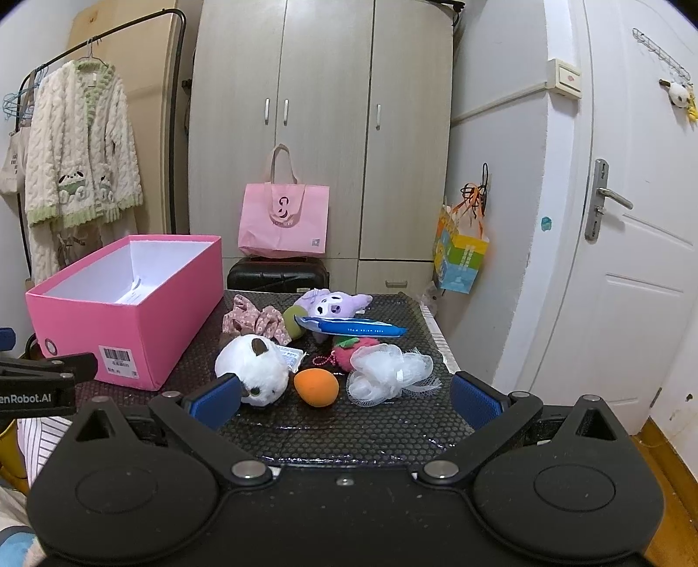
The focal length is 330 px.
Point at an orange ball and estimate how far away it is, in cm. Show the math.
Position in the image: (316, 384)
Edges: (295, 387), (338, 387)
Size in pixels = 338 − 295 = 43 px
Real size ≈ 4.4 cm
Depth = focal length × real size / size in pixels = 330 × 4.4 / 43 = 33.8 cm
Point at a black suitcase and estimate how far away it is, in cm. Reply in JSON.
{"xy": [253, 274], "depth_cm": 108.5}
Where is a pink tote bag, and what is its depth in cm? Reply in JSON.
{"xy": [282, 219], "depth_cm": 109.8}
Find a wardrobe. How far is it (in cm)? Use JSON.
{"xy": [347, 83], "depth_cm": 103.6}
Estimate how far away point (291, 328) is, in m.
0.43
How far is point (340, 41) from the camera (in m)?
0.95
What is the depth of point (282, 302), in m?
0.56
